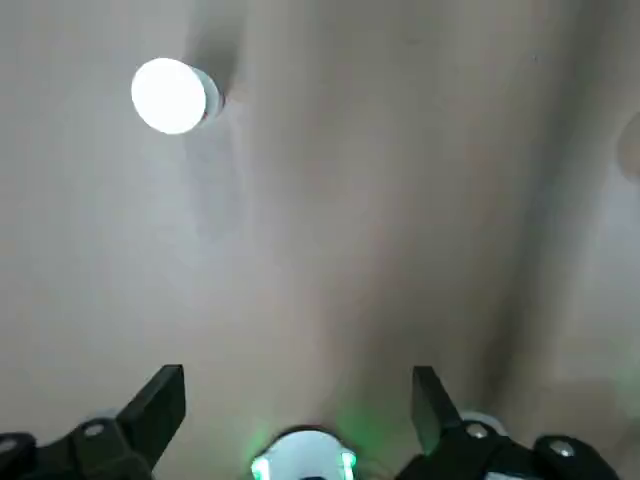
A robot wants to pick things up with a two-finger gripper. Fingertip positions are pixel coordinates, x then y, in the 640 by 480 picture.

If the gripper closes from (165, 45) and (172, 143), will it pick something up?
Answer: Yes

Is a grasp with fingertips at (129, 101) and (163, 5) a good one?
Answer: No

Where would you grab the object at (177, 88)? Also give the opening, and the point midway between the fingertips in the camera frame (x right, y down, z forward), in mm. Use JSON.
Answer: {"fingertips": [[171, 49], [180, 140]], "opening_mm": 78, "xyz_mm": [-131, -134, 348]}

